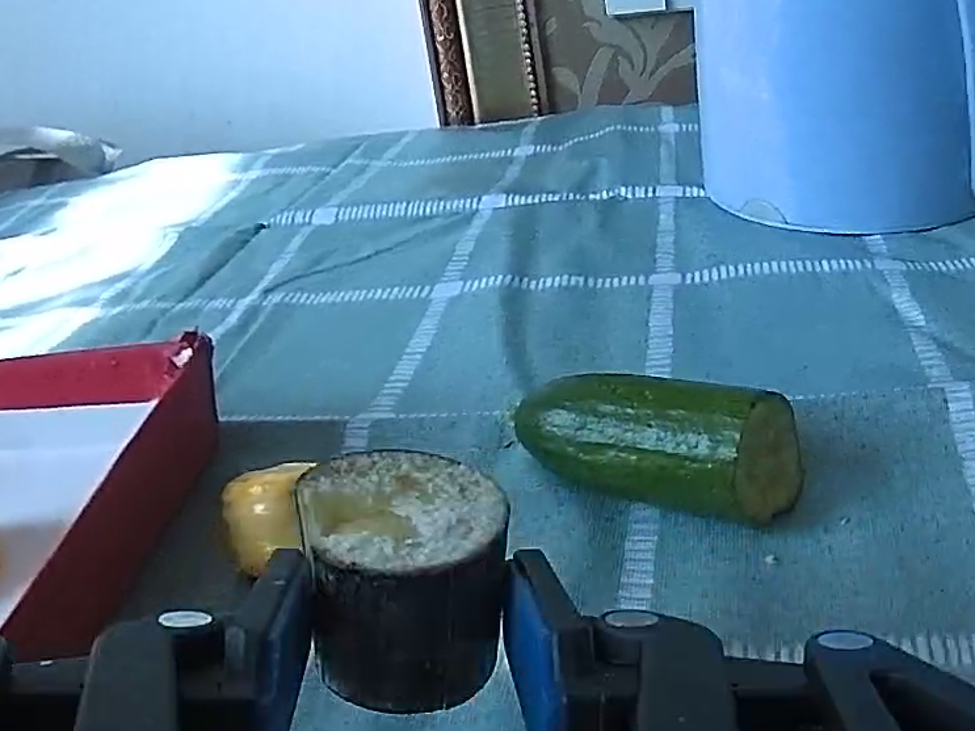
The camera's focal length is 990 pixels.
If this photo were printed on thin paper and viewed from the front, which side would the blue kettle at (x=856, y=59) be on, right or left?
right
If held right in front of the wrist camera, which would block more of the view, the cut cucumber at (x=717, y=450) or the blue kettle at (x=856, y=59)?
the blue kettle
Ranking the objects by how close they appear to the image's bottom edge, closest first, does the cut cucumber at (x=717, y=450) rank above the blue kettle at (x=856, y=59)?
yes
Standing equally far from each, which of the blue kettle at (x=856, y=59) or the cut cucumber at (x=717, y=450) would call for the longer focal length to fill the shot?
the cut cucumber
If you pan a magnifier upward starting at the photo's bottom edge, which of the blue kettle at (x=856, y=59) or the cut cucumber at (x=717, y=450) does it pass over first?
the cut cucumber
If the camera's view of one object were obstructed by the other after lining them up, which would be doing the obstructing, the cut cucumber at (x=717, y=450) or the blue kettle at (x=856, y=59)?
the cut cucumber
